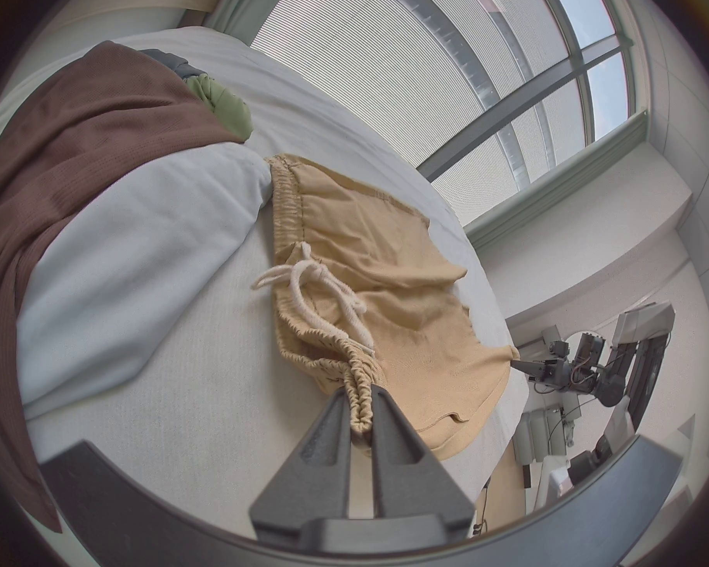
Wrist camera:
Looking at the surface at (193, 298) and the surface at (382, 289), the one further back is the surface at (382, 289).
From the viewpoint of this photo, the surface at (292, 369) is 14.6 centimetres away.
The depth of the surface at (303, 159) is 22.7 centimetres.
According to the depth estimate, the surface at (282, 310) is 13.5 centimetres from the camera.
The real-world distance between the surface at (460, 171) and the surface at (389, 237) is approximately 143.9 centimetres.
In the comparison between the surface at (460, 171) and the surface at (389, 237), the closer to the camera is the surface at (389, 237).
